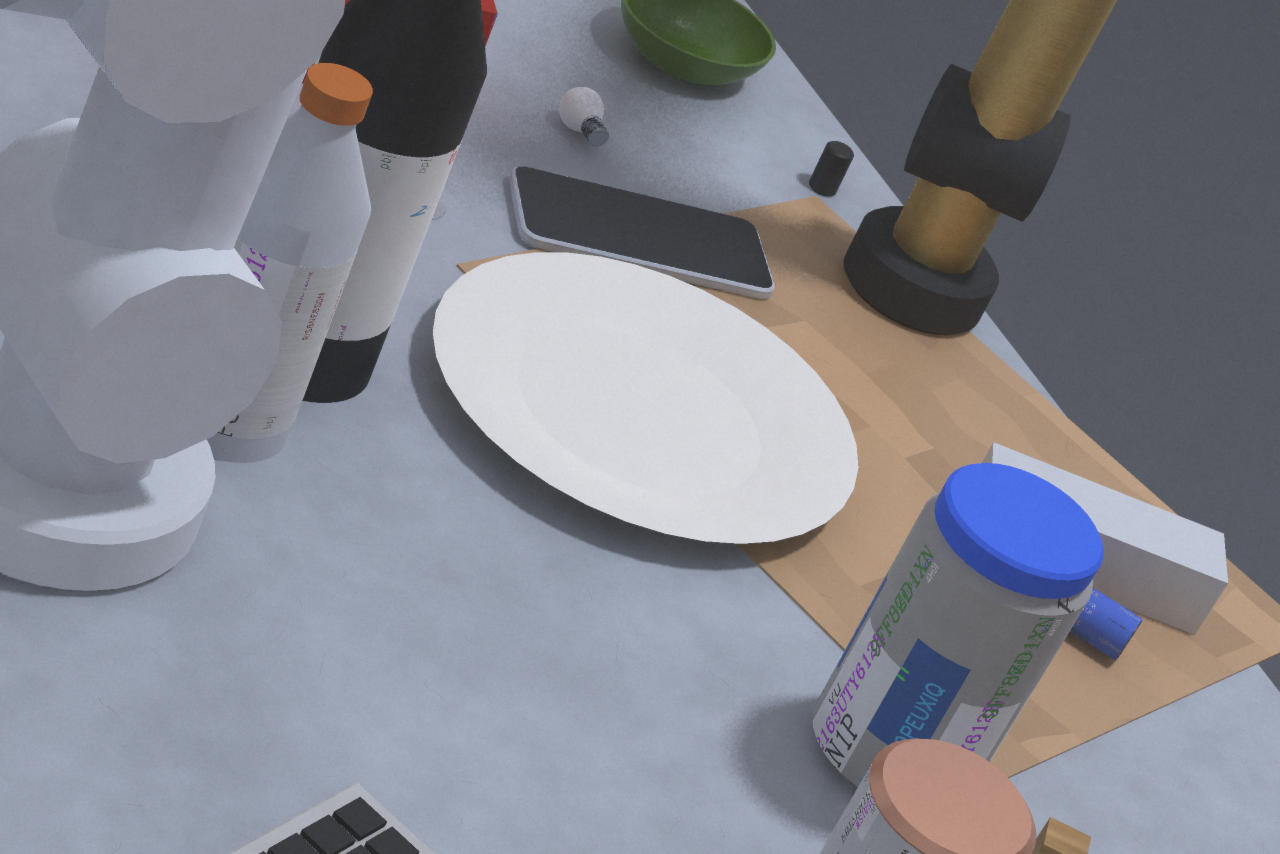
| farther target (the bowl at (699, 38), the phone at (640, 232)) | the bowl |
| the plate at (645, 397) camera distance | 143 centimeters |
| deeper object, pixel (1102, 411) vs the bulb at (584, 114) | pixel (1102, 411) |
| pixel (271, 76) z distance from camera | 104 centimeters |
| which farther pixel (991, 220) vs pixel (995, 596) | pixel (991, 220) |
